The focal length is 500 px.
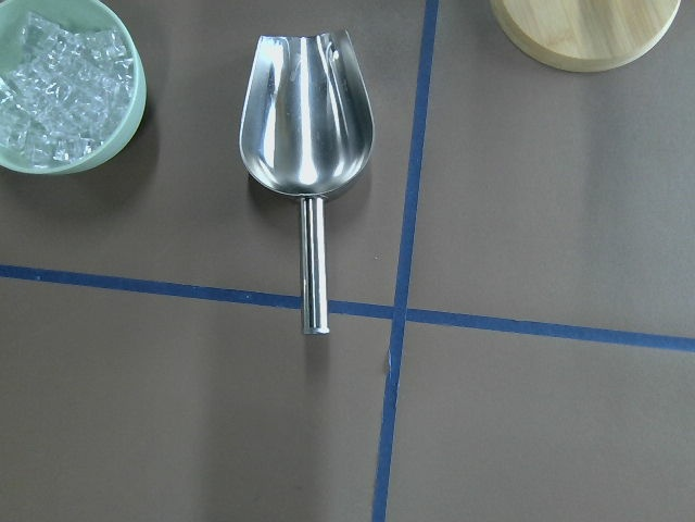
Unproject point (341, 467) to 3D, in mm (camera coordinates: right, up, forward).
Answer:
(-6, -157, 380)

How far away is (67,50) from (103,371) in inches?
9.67

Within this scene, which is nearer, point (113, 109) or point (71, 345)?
point (113, 109)

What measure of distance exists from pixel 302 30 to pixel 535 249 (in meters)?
0.255

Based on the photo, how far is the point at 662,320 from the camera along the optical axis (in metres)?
0.381

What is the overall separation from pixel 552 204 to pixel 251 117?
239 millimetres

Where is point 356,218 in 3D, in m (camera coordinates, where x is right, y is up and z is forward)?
(0.006, 0.032, 0.395)

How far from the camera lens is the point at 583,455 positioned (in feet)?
1.231

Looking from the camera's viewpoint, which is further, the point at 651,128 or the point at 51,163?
the point at 651,128

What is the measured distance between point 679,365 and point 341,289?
0.859 feet

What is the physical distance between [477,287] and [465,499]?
0.159 m

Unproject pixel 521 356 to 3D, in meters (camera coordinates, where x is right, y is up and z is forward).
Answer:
(0.132, -0.074, 0.382)

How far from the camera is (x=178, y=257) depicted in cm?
39.7

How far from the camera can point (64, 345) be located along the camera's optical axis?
0.395 meters

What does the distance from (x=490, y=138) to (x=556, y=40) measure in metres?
0.090

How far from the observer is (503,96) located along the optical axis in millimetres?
399

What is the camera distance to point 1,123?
1.211 feet

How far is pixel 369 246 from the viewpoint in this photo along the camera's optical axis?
39.3cm

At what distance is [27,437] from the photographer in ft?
1.279

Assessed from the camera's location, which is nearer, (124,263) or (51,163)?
(51,163)

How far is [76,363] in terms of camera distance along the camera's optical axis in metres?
0.393
